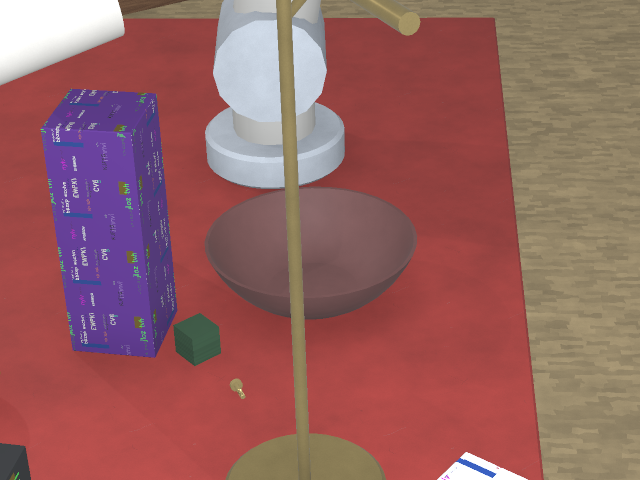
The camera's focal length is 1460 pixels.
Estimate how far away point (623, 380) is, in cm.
222.8
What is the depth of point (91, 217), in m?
1.124
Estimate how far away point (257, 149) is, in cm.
141.4
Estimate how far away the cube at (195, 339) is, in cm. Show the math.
Actual size ≈ 3.9 cm
Opposite edges: (176, 349), (218, 329)
Size in pixels = √((218 - 176)² + (349 - 329)²) = 47 px
Distance from the camera = focal length × actual size / size in pixels = 1460 × 3.9 / 47 = 121.1 cm
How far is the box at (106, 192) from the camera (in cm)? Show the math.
Actual size ≈ 21.6 cm
Opposite edges: (96, 90), (122, 354)
Size in pixels = √((122 - 96)² + (354 - 90)²) = 265 px
Distance from the camera = focal length × actual size / size in pixels = 1460 × 21.6 / 265 = 119.0 cm
